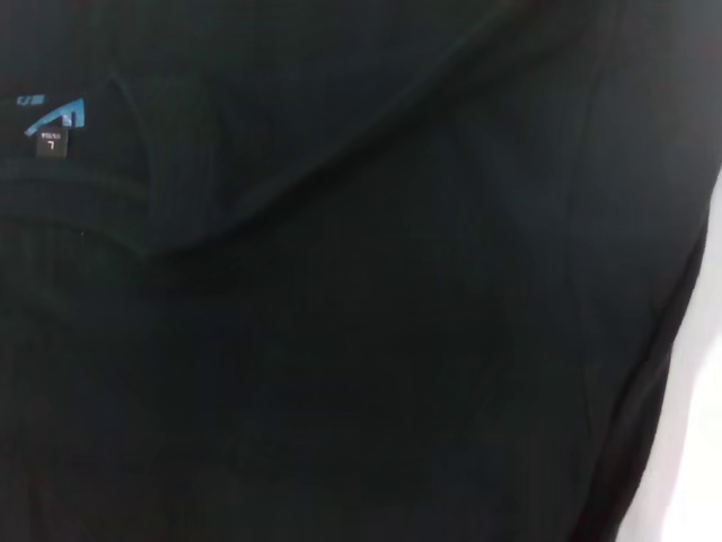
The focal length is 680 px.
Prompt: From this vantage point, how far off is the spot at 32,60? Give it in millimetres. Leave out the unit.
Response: 345

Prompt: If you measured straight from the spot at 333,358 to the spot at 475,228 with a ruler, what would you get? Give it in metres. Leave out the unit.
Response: 0.068

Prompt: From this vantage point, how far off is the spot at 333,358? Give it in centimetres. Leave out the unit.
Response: 24.1

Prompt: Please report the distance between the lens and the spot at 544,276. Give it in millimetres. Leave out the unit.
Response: 225

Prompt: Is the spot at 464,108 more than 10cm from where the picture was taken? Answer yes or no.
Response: Yes.

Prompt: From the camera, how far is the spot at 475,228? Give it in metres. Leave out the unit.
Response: 0.238

